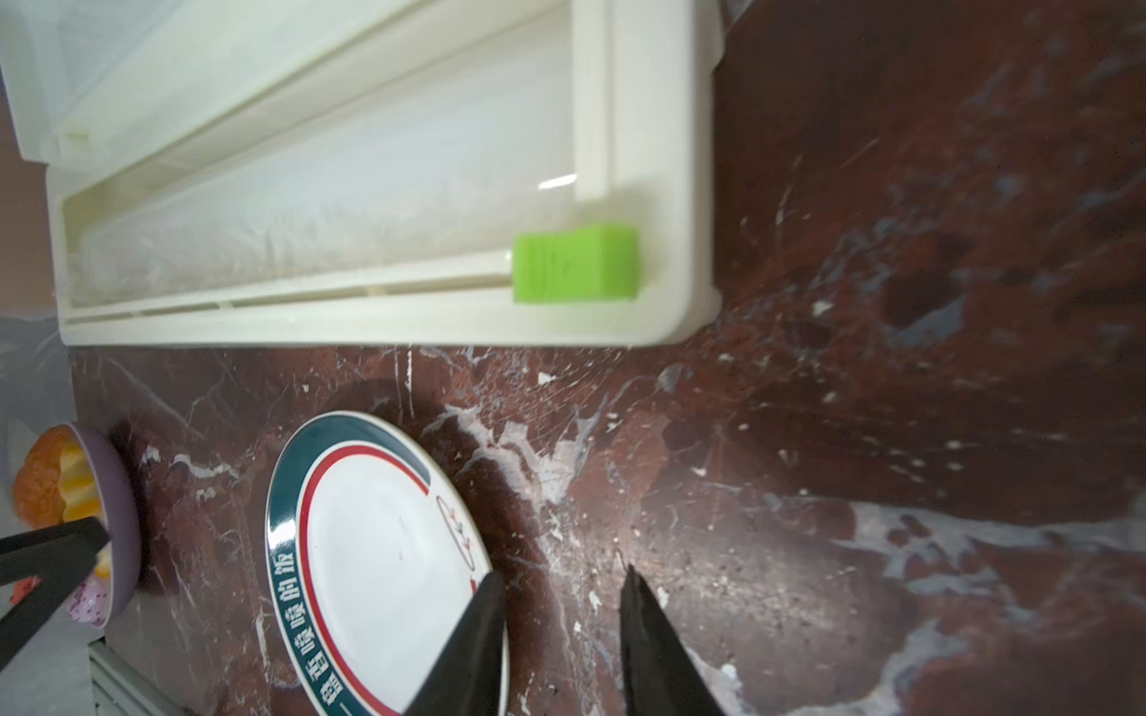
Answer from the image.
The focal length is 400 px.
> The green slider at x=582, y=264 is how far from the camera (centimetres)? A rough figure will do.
~6 cm
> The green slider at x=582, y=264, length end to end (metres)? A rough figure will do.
~0.02 m
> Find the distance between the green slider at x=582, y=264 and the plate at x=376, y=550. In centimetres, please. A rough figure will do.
~22 cm
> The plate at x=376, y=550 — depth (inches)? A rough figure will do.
~9 in
